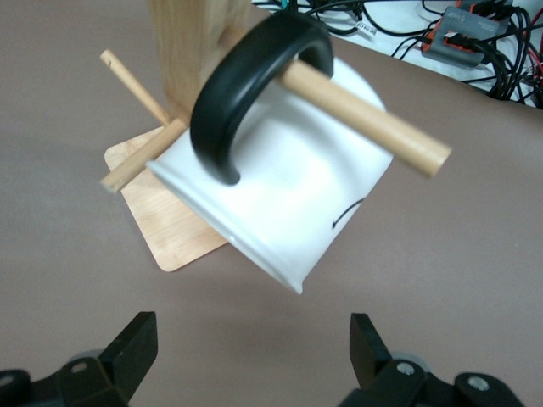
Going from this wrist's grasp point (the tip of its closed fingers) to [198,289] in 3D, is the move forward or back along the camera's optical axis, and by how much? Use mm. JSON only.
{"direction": "forward", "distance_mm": 226}

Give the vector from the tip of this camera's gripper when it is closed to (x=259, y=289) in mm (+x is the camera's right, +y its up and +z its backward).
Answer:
(-8, -40, -243)

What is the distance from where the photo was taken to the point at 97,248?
0.372 m

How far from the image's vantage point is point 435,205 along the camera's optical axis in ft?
1.577

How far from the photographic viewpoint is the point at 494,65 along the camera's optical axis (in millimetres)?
463

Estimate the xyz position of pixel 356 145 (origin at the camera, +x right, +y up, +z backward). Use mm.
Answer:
(34, 25, -135)

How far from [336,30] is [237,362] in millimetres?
478

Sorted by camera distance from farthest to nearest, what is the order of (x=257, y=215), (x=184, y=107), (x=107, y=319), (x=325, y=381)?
1. (x=325, y=381)
2. (x=107, y=319)
3. (x=184, y=107)
4. (x=257, y=215)

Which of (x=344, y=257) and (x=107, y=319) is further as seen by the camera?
(x=344, y=257)

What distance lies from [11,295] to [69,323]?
0.217 ft

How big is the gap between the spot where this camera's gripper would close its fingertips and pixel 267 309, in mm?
250

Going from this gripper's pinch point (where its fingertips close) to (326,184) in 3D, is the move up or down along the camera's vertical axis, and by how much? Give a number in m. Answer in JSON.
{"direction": "up", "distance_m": 0.071}

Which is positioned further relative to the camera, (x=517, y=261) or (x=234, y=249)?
(x=517, y=261)

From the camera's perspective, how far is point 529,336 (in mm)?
487

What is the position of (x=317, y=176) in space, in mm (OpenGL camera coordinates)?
(17, 12, -130)

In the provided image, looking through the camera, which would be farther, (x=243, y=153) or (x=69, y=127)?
(x=69, y=127)

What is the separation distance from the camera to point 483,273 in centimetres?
48.3

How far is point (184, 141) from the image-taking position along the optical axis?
132 mm

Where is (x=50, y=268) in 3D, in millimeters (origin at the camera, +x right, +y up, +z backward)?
(-246, -67, -359)

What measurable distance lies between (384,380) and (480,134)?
1.766 feet

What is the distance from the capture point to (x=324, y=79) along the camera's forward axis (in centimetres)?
10.0

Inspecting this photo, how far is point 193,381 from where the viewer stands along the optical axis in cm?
37.6

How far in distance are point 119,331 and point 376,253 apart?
333mm

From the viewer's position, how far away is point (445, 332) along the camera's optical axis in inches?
17.98

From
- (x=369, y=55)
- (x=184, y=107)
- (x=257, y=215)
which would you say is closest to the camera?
(x=257, y=215)

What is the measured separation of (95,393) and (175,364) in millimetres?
323

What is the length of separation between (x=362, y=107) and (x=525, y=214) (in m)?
0.562
